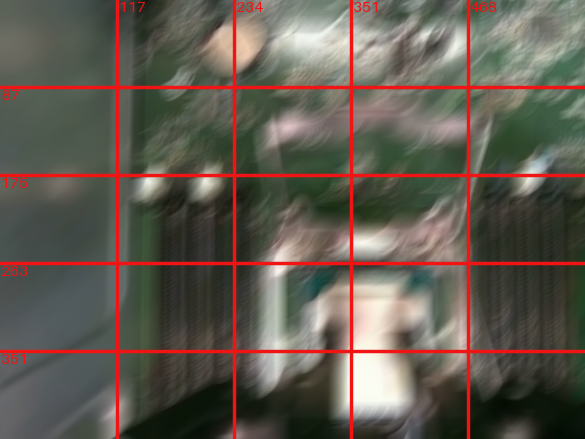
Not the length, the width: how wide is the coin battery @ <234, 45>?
2.2 cm
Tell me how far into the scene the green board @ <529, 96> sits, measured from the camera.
17.9 cm
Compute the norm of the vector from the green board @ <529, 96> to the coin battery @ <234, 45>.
11.7 cm
